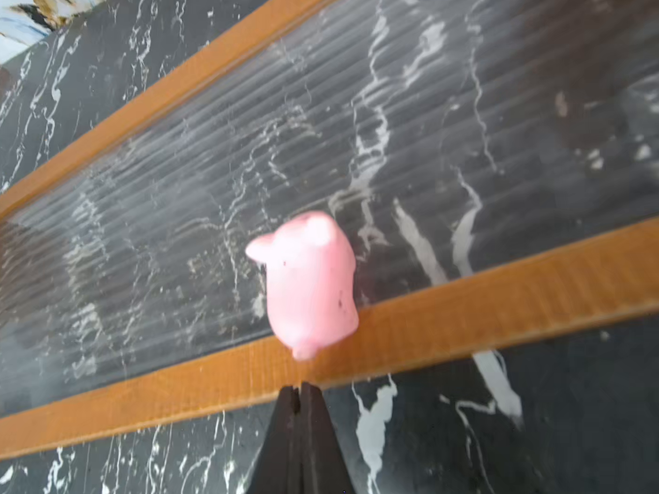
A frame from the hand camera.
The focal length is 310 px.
Is the bottom tier at (498,309) lost if only the right half of the frame is kept?
A: yes B: no
Answer: B: no
If the image were cropped to keep only x < width / 2, would the bottom tier at (498,309) be cut out?
A: yes B: no
Answer: A: yes
